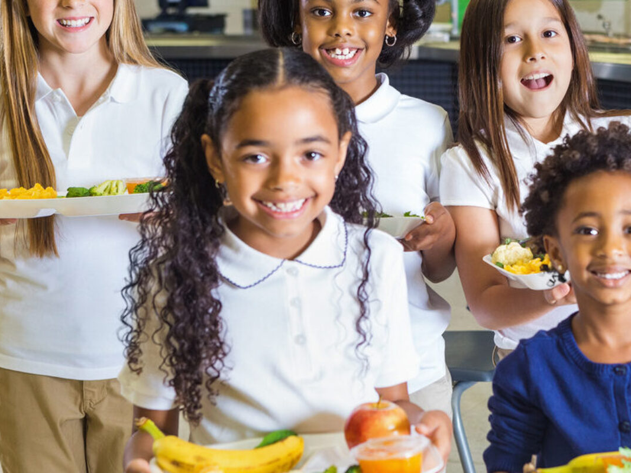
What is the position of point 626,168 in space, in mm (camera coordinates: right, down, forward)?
(390, -85, 1161)

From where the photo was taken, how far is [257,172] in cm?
113

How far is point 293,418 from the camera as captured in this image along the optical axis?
117 cm

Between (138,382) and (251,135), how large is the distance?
36cm

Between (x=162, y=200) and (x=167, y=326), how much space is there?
196 mm

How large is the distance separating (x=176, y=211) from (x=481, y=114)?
69cm

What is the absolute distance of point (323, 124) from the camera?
1.16 metres

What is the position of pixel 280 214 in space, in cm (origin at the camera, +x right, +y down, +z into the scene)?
(-4, -3, 114)

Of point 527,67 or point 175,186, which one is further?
point 527,67

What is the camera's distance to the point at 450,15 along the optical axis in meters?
6.43

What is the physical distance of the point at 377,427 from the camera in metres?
1.04

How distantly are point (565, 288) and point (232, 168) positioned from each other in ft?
1.84

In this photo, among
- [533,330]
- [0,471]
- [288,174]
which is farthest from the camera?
[0,471]

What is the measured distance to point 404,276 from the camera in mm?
1278

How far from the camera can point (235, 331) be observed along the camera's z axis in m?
1.20

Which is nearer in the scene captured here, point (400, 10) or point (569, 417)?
point (569, 417)

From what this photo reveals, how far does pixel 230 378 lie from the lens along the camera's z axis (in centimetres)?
119

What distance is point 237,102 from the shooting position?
45.2 inches

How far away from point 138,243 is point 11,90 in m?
0.53

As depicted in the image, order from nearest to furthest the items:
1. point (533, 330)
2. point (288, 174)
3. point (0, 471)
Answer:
point (288, 174) < point (533, 330) < point (0, 471)

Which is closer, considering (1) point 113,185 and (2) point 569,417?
(2) point 569,417

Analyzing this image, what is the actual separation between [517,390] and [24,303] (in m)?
0.91

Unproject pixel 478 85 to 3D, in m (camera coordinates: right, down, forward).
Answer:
(0.30, -0.28, 1.71)
